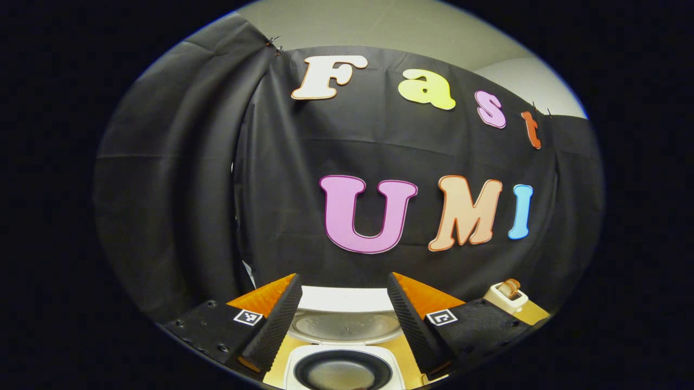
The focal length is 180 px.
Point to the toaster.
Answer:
[506, 296]

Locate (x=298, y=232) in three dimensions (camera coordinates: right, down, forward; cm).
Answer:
(-14.6, 12.1, 51.3)

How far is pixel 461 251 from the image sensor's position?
0.517 meters

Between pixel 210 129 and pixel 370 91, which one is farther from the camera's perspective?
pixel 370 91

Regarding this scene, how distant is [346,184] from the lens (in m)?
0.515

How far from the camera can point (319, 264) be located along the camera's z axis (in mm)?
531

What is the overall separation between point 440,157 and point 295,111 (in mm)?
504

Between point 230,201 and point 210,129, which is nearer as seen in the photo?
point 210,129

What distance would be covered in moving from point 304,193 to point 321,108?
32.4 centimetres

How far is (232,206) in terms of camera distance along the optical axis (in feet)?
1.479

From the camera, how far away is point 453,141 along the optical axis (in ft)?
1.526

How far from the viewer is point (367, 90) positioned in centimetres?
47.0

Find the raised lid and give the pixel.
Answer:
(345,324)

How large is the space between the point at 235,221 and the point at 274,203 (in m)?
0.150

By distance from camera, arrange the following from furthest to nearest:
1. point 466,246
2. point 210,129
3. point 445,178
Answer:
point 466,246
point 445,178
point 210,129

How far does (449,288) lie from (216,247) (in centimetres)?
88.6

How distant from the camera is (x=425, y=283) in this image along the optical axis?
1.801ft

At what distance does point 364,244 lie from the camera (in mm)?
534

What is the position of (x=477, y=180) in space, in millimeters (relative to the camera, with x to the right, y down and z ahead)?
(462, -72, 470)
